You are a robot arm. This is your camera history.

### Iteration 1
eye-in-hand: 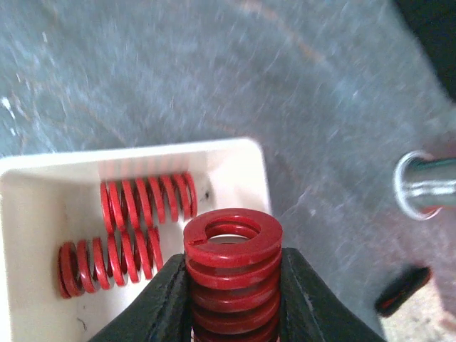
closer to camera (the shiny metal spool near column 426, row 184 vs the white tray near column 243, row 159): The white tray
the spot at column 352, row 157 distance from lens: 23.9 cm
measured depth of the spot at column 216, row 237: 10.2 cm

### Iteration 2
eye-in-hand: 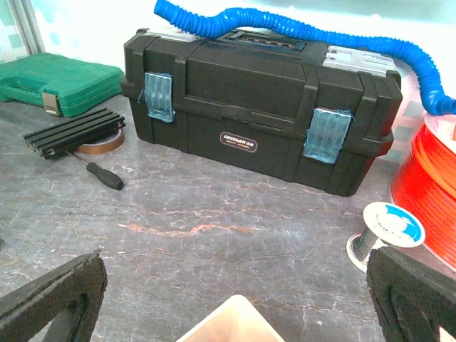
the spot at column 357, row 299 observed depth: 29.3 cm
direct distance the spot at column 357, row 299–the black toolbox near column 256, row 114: 25.2 cm
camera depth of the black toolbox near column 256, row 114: 38.1 cm

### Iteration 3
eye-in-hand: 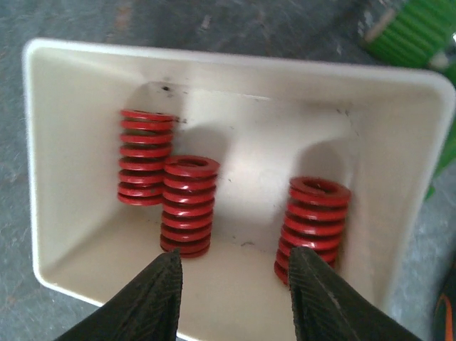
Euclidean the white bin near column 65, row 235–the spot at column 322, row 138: 14.1 cm
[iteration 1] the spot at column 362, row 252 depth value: 23.3 cm

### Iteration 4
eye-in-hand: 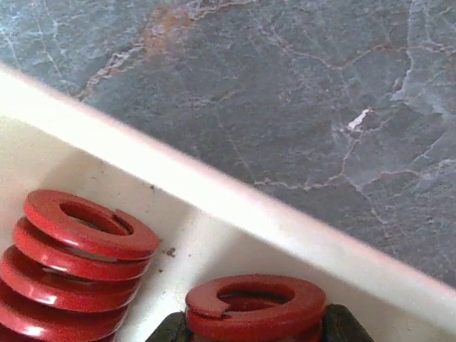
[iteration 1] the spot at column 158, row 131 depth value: 18.8 cm
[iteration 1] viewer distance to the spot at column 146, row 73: 19.0 cm
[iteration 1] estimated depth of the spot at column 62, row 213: 15.6 cm
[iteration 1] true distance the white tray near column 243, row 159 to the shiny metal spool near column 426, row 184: 19.0 cm
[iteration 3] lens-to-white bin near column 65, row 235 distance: 13.9 cm
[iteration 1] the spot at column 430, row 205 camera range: 24.1 cm
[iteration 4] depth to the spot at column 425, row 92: 9.5 cm
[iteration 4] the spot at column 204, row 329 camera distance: 7.7 cm
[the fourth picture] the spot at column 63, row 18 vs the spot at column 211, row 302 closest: The spot at column 211, row 302
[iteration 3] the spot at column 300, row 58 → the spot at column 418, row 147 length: 8.1 cm
